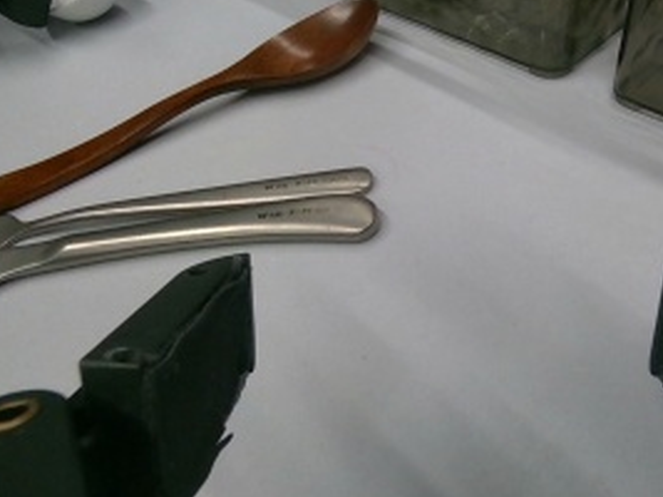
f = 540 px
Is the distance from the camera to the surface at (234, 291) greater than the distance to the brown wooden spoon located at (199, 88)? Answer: no
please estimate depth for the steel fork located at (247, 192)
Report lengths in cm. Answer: 19.8
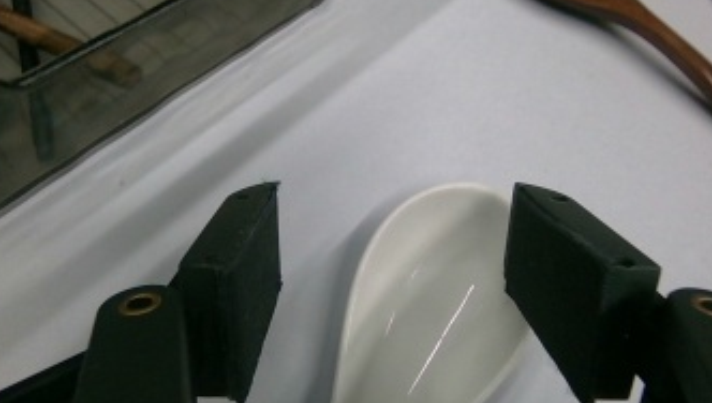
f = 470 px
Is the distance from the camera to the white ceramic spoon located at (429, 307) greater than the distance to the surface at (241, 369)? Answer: yes
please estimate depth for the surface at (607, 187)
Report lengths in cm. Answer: 14.8
